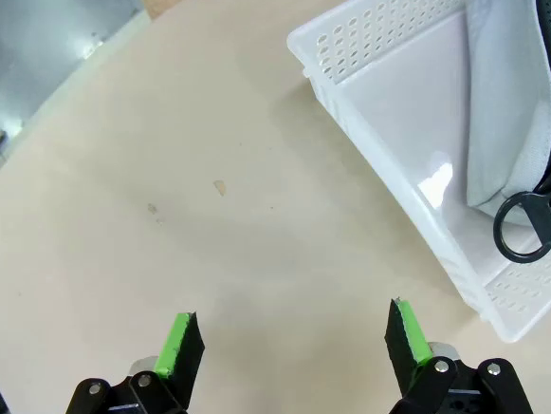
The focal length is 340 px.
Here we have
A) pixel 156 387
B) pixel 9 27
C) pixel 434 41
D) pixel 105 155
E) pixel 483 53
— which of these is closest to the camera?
pixel 156 387

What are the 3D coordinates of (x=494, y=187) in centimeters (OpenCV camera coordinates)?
(15.2, -1.4, 20.5)

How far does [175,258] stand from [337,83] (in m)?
0.187

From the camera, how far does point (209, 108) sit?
0.274 meters

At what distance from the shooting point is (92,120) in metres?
0.292

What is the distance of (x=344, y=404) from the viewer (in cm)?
22.4

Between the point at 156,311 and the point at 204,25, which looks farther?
the point at 204,25

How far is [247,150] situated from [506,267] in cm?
22.3

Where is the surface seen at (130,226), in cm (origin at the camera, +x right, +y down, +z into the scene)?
(-12.1, 1.6, 26.9)

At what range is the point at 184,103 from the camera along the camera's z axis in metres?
0.278

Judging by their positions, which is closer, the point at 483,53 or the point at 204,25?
the point at 483,53

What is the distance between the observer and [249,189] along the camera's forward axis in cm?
25.8

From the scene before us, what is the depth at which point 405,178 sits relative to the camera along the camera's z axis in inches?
6.50

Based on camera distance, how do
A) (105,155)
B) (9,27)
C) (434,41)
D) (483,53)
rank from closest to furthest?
(483,53) → (434,41) → (105,155) → (9,27)

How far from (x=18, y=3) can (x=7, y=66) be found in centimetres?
57.7

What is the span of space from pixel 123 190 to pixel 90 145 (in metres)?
0.063

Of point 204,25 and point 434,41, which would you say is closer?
point 434,41

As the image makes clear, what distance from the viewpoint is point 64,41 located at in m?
1.418

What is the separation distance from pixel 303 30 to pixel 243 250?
6.19 inches

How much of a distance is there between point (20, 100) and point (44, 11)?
23.76 inches

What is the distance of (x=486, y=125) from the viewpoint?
218mm

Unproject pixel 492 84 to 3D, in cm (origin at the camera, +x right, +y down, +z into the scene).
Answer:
(16.6, -9.4, 21.4)

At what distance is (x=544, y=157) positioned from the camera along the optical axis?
15.7 cm
